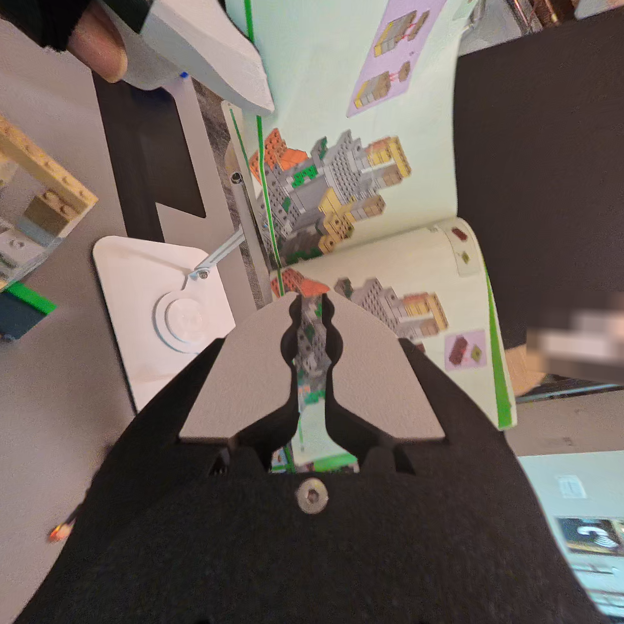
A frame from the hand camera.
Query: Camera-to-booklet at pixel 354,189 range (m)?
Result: 0.220
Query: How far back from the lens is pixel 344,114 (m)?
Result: 0.162
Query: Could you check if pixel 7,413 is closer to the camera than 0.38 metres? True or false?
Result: true
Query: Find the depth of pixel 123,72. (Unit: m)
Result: 0.099
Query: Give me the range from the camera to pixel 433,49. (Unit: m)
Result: 0.149
